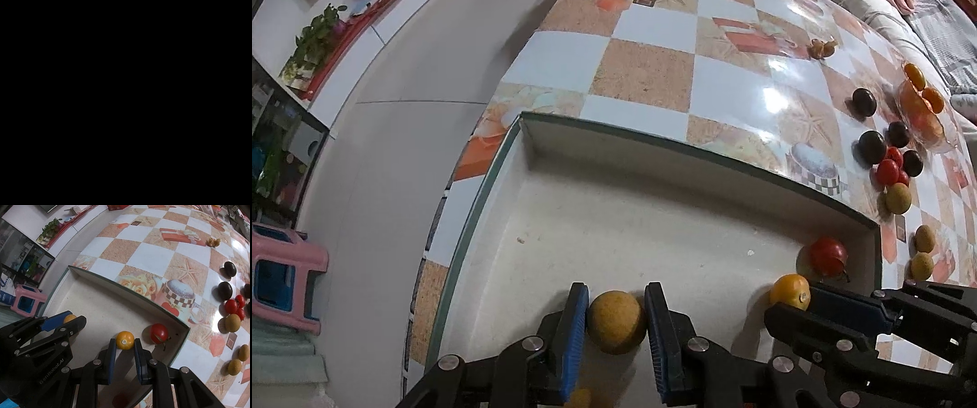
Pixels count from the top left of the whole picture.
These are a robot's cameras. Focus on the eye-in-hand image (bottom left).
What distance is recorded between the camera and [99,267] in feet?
0.611

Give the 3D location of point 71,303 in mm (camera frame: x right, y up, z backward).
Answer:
(-100, 8, -177)

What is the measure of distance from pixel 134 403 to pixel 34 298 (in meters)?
1.403

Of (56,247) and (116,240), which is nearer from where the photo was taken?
(116,240)

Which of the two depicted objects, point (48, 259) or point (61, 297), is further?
point (48, 259)

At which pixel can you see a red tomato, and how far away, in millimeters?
(159,333), 105 millimeters

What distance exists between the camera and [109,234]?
21.4 centimetres

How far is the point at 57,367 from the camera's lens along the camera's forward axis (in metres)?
0.062

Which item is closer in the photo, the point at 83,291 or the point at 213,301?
the point at 213,301

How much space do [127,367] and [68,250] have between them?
1684 millimetres

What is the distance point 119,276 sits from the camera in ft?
0.548

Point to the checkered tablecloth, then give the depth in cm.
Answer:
[144,250], 17.1 cm

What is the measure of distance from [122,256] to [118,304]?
0.097 meters

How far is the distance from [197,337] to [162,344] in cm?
5.0

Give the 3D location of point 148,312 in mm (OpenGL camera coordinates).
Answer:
(29, -8, -131)

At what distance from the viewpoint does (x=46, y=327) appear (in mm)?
118

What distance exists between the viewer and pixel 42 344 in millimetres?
72

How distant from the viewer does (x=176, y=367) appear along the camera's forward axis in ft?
0.349

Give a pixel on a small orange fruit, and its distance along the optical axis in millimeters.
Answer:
(125,340), 112 millimeters

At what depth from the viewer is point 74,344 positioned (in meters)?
0.149
